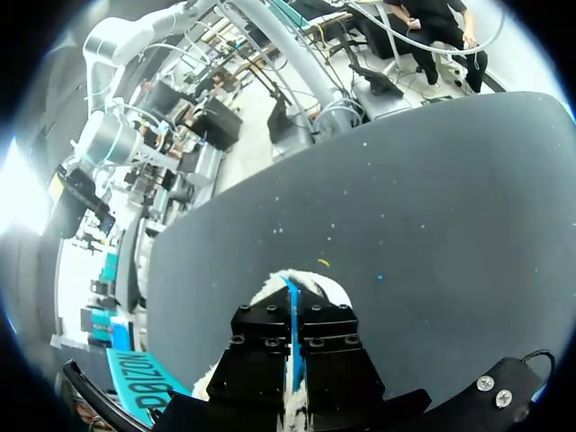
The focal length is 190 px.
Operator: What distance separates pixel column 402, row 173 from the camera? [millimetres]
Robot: 159
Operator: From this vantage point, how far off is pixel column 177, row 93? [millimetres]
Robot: 1401
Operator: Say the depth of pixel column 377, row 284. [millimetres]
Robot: 142
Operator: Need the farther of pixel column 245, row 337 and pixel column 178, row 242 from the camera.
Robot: pixel column 178, row 242
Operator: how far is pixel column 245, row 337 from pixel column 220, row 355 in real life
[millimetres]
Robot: 209
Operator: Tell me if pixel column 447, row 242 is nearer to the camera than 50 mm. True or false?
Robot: False
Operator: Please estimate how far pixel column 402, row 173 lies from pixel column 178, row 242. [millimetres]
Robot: 441
